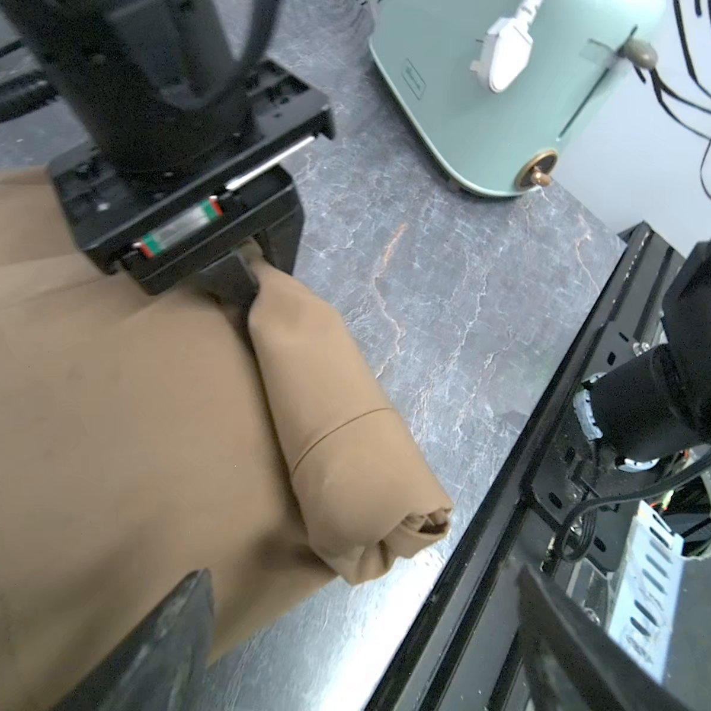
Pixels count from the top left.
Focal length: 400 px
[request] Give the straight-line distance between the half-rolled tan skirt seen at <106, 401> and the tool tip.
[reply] 5.8 in
